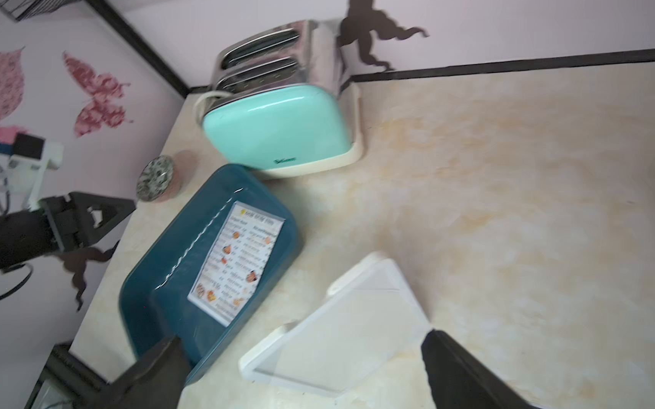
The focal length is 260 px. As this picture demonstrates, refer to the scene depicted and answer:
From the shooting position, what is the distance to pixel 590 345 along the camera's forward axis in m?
0.332

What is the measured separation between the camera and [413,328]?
34.6 centimetres

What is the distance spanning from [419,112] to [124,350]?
2.481 feet

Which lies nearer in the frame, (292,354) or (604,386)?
(292,354)

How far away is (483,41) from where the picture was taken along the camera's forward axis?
0.497 meters

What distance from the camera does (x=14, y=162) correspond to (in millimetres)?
273

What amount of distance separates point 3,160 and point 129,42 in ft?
1.747

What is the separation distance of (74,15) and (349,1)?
0.636 metres

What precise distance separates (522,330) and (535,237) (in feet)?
0.389

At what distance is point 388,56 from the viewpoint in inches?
22.10

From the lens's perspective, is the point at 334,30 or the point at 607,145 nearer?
the point at 607,145

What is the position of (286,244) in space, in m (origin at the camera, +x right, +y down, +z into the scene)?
(-0.081, 0.071, 0.483)

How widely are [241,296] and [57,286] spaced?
0.505 metres

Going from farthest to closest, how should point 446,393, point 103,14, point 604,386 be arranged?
point 103,14 > point 604,386 > point 446,393

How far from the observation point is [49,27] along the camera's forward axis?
0.508 metres

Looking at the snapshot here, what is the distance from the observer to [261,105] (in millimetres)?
377

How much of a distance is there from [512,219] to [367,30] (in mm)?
414

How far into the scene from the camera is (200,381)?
440 mm

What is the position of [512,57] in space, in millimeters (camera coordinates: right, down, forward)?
(340, -255, 510)

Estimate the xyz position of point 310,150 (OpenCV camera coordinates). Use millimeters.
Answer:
(-32, -90, 457)

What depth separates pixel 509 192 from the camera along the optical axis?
0.415 m

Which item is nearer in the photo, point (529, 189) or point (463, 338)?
point (463, 338)

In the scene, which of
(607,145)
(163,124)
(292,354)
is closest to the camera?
(292,354)
